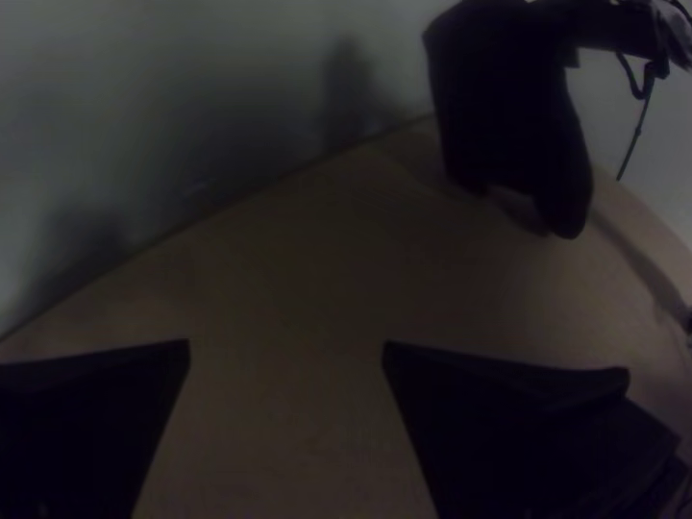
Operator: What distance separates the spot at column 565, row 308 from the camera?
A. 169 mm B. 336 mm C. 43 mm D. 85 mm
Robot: B
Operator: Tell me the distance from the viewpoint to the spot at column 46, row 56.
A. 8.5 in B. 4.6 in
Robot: A
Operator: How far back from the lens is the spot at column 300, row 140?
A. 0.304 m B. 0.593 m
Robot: B
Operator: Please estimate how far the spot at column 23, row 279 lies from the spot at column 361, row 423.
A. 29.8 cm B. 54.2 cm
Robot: B
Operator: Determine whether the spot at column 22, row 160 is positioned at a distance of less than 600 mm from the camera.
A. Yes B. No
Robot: A
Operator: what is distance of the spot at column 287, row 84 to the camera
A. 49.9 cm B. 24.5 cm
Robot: A
